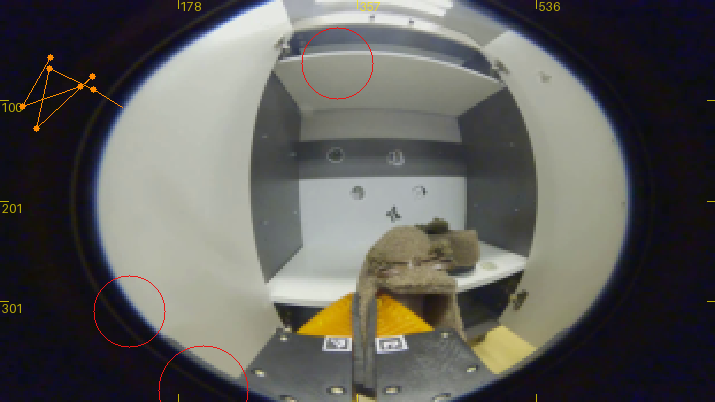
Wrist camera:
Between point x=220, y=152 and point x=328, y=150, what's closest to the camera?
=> Point x=220, y=152.
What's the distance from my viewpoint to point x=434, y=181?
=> 0.490m.
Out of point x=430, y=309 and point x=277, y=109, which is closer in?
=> Point x=430, y=309.
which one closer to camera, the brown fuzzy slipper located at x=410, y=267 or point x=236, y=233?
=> The brown fuzzy slipper located at x=410, y=267.
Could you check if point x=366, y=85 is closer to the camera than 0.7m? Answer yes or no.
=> Yes.
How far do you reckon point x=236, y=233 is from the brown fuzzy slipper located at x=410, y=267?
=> 0.180m.
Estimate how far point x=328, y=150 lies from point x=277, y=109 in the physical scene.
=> 0.204m.
